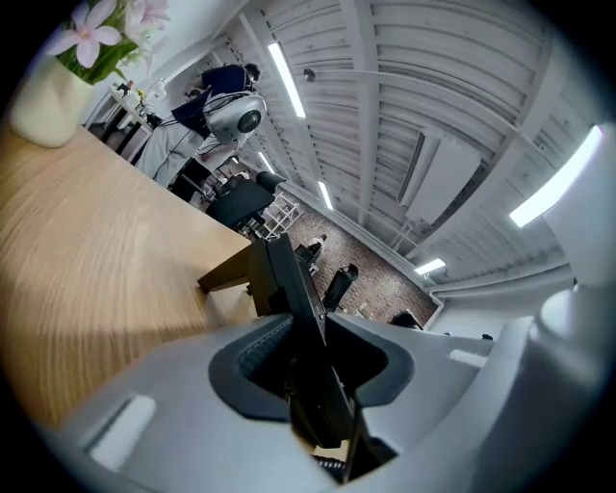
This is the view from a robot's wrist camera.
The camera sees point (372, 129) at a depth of 1.68 metres.
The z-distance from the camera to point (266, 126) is 3.43 metres.
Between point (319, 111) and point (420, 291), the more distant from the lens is point (420, 291).
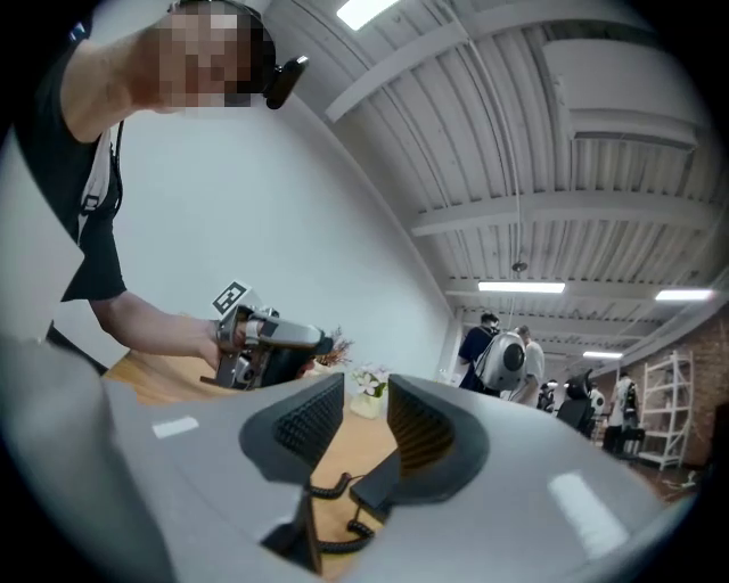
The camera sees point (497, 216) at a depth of 1.53 metres.
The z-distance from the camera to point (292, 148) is 1.21 metres.
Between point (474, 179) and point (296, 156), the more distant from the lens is point (474, 179).
